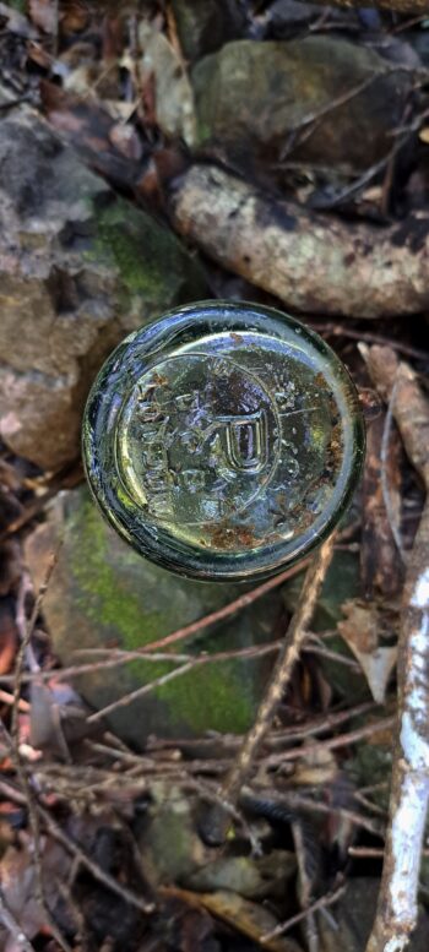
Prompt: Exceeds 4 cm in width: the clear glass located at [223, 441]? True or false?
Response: True.

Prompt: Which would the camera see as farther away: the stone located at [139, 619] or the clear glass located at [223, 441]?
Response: The stone.

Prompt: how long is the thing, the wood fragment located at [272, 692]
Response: 9.8 cm.

